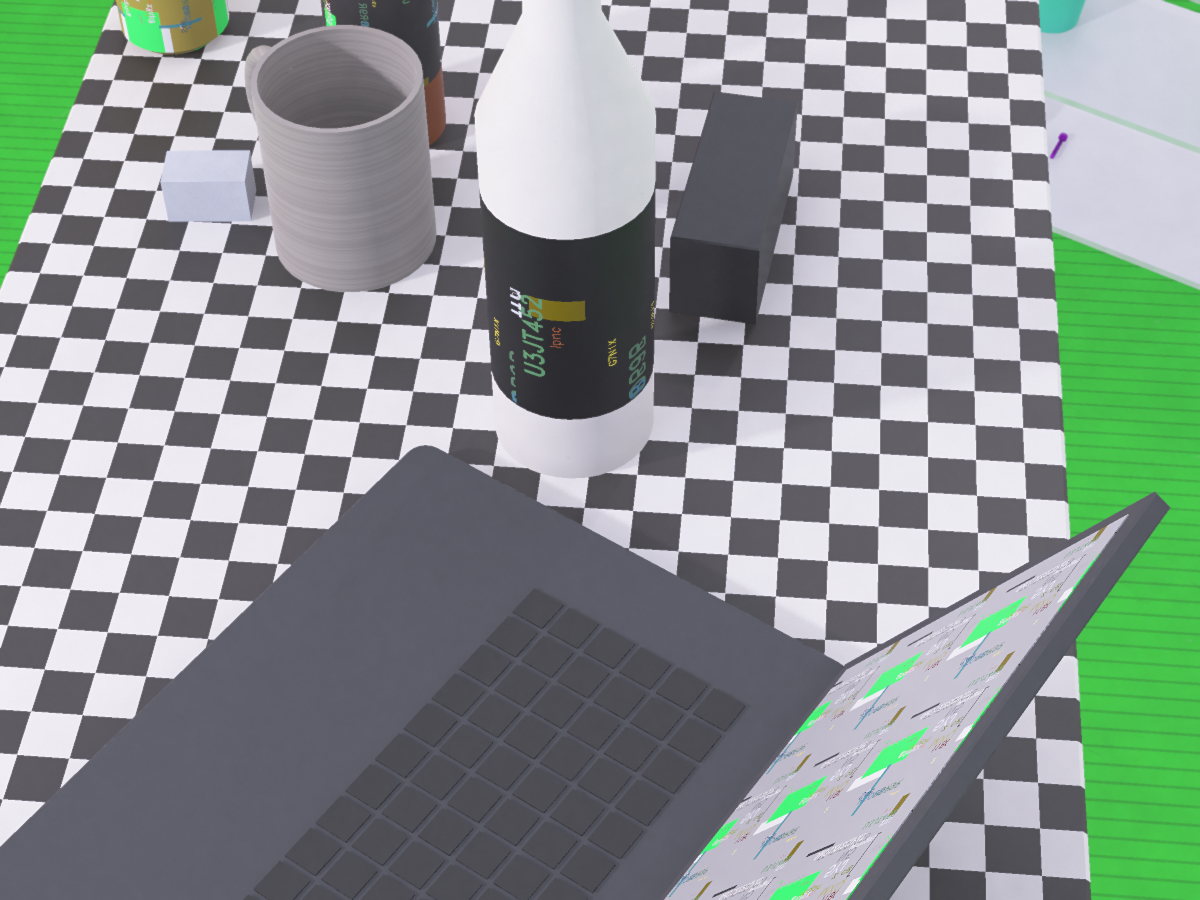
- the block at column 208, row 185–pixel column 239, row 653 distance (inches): 12
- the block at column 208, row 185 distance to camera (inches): 46
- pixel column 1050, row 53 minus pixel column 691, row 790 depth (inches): 53
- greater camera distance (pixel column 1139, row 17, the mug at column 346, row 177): pixel column 1139, row 17
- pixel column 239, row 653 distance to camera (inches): 39
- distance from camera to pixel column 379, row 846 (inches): 36
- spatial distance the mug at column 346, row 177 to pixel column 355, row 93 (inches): 3
